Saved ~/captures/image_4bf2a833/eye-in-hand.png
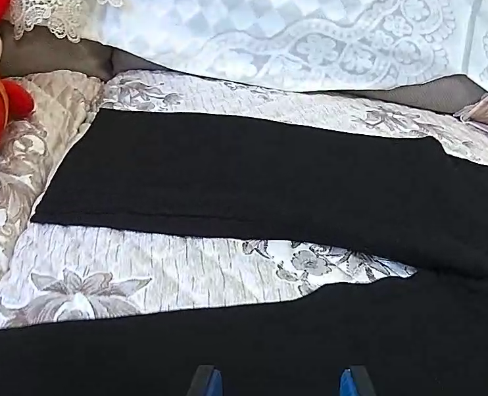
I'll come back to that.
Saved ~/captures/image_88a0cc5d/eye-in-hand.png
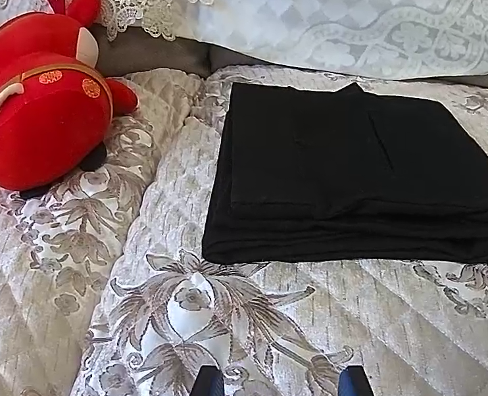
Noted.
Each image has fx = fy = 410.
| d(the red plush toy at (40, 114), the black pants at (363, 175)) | 25.8 centimeters |
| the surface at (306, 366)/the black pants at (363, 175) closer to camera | the surface at (306, 366) |
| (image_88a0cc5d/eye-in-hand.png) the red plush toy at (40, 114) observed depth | 30.5 centimeters |
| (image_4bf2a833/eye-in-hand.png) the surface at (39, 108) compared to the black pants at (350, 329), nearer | the black pants at (350, 329) |
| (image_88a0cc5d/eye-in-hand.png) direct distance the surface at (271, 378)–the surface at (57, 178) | 28.0 centimeters |
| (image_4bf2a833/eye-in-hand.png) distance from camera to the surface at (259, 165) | 32.1 centimeters |
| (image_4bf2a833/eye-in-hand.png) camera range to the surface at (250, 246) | 26.5 centimeters |
